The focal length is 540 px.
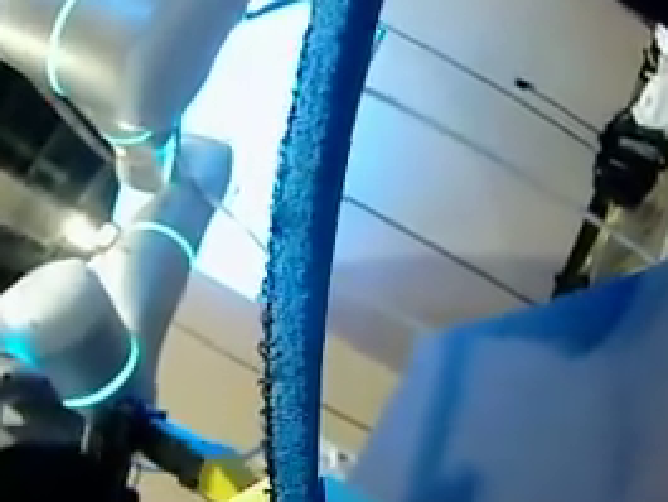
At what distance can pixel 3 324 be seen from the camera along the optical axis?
0.381m

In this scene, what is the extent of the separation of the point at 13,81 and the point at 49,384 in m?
5.134

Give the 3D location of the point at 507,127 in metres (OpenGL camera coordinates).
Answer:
(0.781, 0.556, -2.263)

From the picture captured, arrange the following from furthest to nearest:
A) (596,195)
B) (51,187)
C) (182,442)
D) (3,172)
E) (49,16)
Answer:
(51,187) → (3,172) → (596,195) → (49,16) → (182,442)

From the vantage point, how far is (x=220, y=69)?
161.1 centimetres

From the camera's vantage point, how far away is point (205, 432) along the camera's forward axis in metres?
2.223

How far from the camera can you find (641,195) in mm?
1949

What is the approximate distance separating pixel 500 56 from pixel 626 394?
227.4cm

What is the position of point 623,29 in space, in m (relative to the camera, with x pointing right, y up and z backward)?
(1.494, 1.144, -2.276)

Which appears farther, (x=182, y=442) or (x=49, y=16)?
(x=49, y=16)

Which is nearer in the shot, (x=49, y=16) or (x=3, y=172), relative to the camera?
(x=49, y=16)

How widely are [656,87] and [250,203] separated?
5.567 feet

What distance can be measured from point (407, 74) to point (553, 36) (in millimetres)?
771

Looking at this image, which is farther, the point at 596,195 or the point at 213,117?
the point at 596,195

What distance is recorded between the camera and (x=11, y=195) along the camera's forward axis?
4591mm

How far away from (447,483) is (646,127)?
1.966m

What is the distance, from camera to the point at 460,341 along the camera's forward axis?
773 mm

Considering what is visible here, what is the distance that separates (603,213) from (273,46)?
161.6 cm

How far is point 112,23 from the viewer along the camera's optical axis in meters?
0.331

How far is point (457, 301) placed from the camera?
2199 millimetres

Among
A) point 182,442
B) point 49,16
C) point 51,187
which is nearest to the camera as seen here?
point 182,442

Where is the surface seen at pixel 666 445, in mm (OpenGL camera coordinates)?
(185, -104, -238)

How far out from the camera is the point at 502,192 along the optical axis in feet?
7.239
